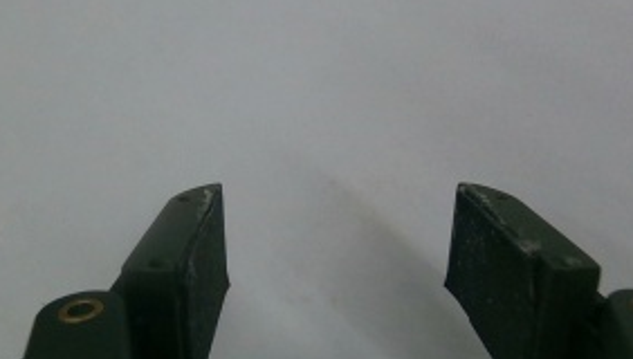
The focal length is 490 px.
The spot at pixel (254, 5) and the spot at pixel (470, 75) differ in depth, and the closer of them is the spot at pixel (470, 75).
The spot at pixel (198, 158) appears at a camera distance of 0.160 meters.
The distance between the lens and the spot at pixel (198, 142) is 0.163 meters.
Along the camera's viewing axis, the spot at pixel (351, 279) is 0.133 meters out.
Of the spot at pixel (279, 353) and the spot at pixel (391, 140), the lower depth value goes to the spot at pixel (279, 353).
Between the spot at pixel (279, 353) and the spot at pixel (351, 279), the distance is 0.028 meters.
